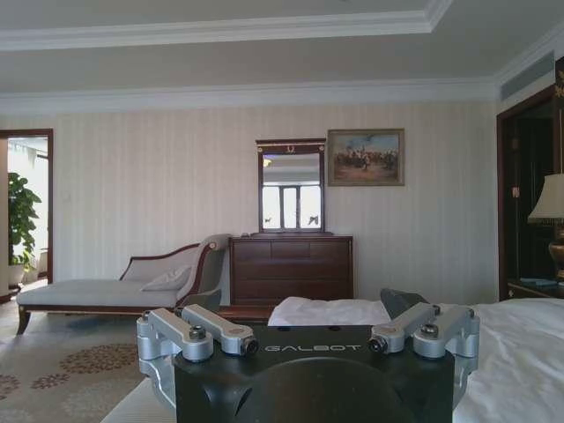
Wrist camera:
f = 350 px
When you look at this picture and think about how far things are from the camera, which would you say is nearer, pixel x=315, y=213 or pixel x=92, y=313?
Pixel x=92, y=313

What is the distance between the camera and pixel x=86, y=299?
9.4 ft

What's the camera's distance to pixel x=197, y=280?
9.4 ft

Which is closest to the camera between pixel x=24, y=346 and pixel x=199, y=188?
Pixel x=24, y=346

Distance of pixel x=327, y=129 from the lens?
11.4 ft

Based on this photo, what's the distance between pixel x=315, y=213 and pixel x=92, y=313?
7.1 ft

